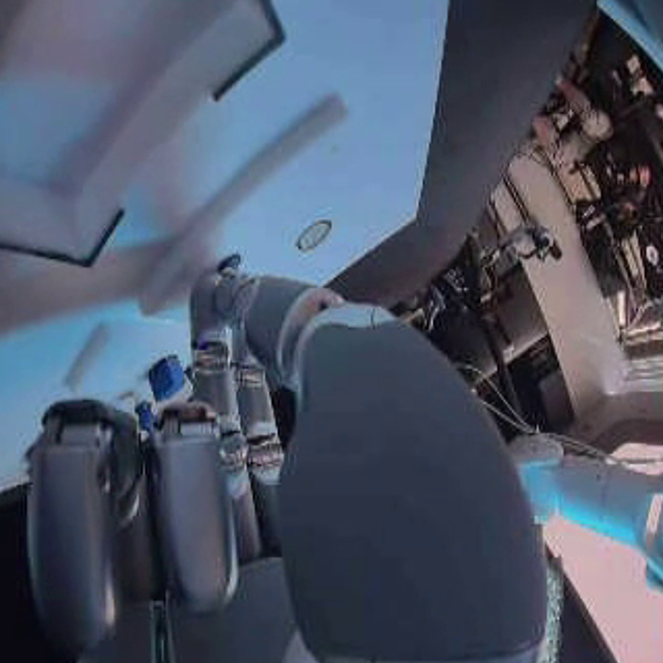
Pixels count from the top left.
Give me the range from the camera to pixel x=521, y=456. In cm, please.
39

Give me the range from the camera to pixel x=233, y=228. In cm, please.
11

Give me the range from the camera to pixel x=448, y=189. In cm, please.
24

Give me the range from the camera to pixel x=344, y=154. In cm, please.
12

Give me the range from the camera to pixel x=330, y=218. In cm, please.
16

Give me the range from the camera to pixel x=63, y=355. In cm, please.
10

